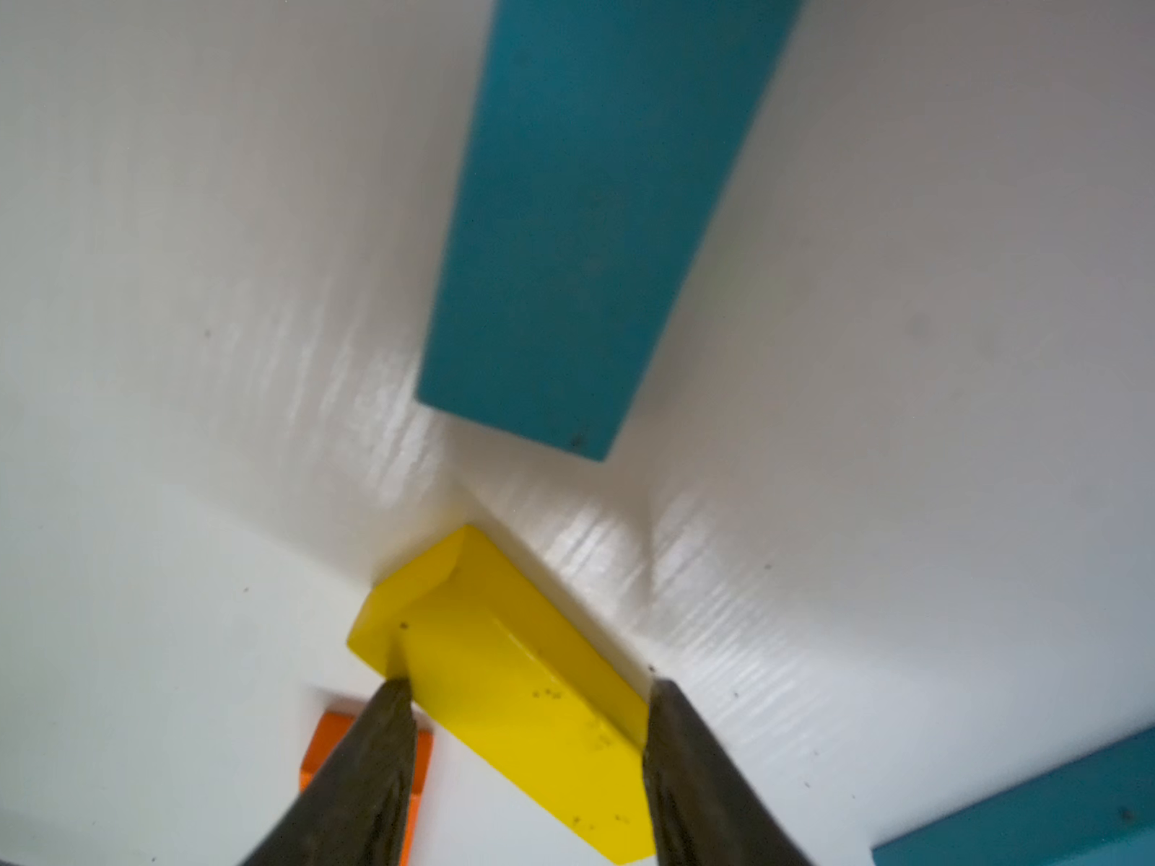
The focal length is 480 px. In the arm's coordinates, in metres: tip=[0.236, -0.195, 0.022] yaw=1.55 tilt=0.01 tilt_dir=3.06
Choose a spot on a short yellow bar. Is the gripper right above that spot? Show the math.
Short yellow bar: at (483, 615)
Spot straight below the gripper: (531, 704)
Offset right in the image ~ -0.008 m
Offset up in the image ~ 0.022 m
Image right, in the arm's axes = (cos(yaw), sin(yaw)) = (cos(1.55), sin(1.55)) = (0.021, 1.000)
Image up, in the arm's axes = (-sin(yaw), cos(yaw)) = (-1.000, 0.021)
Move = offset right * image right + offset up * image up = -0.008 * (0.021, 1.000) + 0.022 * (-1.000, 0.021) = (-0.022, -0.008) m
Goal = tip + move = (0.236, -0.195) + (-0.022, -0.008) = (0.214, -0.203) m
Length of the move = sqrt((-0.022)**2 + (-0.008)**2) = 0.023 m
Lined up (within 0.02 m)? 0.023 >= 0.02, so no
